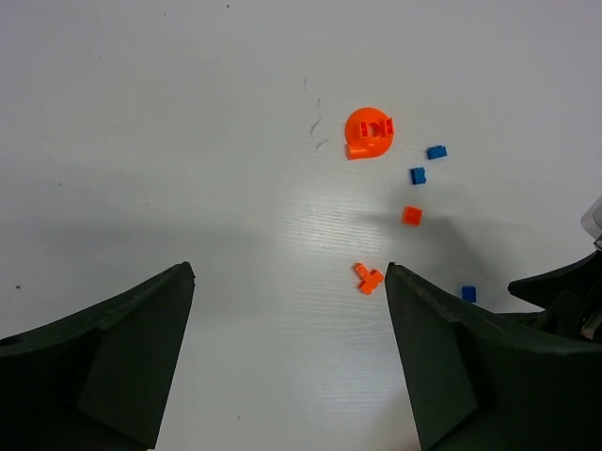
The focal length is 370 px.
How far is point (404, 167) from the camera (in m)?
0.35
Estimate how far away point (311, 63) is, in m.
0.34
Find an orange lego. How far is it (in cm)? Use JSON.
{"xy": [369, 127], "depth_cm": 34.1}
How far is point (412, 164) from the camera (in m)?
0.35
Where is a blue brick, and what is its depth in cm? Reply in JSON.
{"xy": [434, 152], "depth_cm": 35.3}
